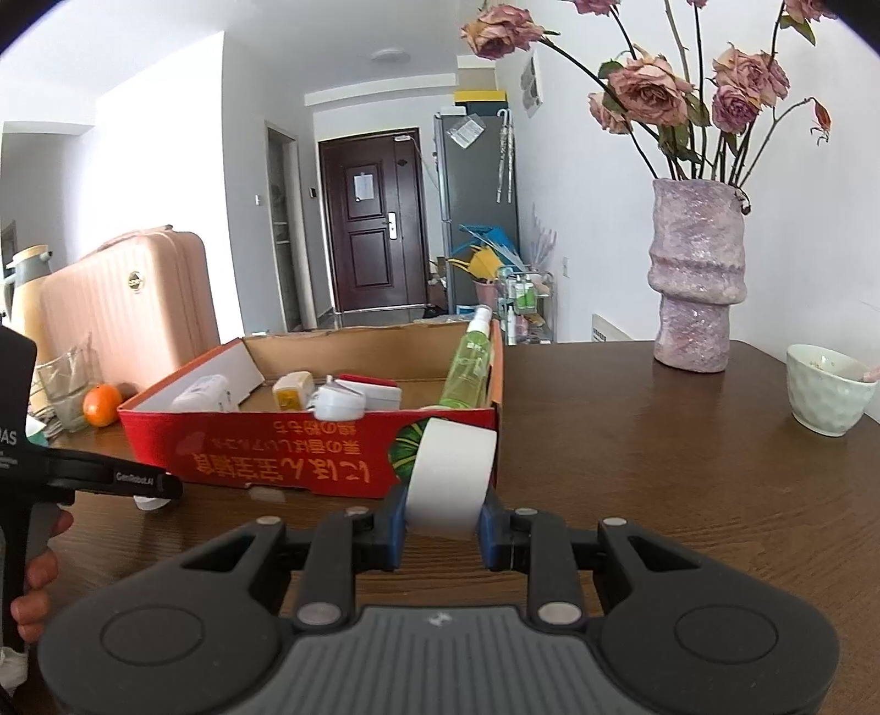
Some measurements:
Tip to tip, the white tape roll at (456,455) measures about 3.6 centimeters.
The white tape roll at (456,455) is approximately 2.3 centimeters in width.
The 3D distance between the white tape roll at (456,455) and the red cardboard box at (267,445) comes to 19.0 centimeters.
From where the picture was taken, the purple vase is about 38.3 centimeters away.
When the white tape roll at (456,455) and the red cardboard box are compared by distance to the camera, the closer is the white tape roll.
